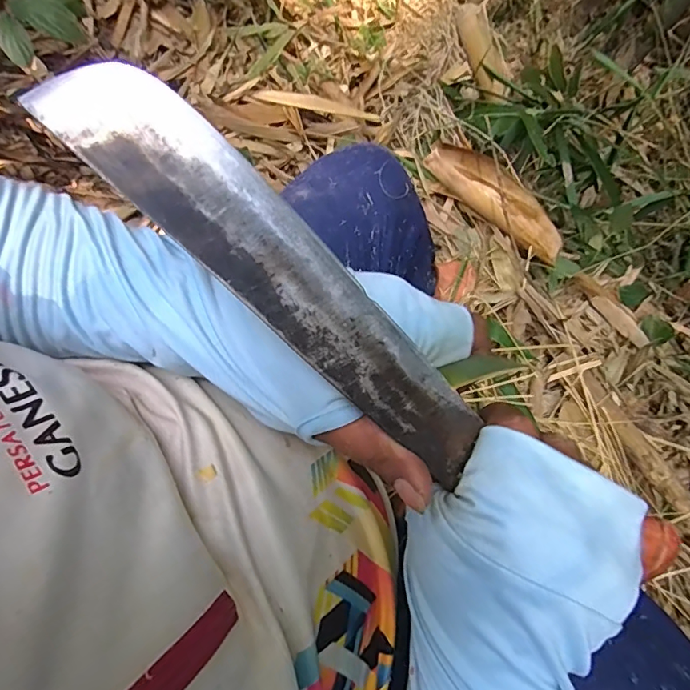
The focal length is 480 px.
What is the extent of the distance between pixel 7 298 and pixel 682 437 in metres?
1.356

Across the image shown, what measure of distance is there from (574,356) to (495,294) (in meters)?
0.191

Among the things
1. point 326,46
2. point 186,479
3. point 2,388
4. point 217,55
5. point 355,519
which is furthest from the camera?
point 326,46

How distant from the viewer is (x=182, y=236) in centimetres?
16.8

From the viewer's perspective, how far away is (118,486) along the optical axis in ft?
0.618

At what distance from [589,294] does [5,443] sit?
3.493 feet

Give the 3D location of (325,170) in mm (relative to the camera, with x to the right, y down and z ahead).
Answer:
(-20, -183, 497)

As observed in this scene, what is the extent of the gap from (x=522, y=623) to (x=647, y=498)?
985mm

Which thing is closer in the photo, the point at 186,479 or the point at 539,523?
the point at 539,523

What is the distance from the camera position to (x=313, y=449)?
0.943ft

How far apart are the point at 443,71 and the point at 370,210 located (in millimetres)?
1147

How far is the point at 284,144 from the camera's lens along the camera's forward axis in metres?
0.994

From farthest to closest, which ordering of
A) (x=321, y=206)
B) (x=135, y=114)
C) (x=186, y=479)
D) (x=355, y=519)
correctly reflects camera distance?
(x=321, y=206), (x=355, y=519), (x=186, y=479), (x=135, y=114)

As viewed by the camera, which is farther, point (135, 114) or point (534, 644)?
point (534, 644)

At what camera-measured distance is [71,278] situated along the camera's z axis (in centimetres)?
24.0

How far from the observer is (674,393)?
1101 mm

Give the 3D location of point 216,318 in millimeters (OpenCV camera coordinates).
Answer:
(-61, -12, 227)

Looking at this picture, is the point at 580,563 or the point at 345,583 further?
the point at 345,583

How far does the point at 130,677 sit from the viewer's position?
153mm

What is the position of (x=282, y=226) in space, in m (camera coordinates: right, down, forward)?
(-0.022, -0.043, 0.172)

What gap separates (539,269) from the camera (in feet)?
3.457

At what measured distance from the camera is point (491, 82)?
4.023 feet

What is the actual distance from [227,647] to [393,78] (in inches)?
55.65
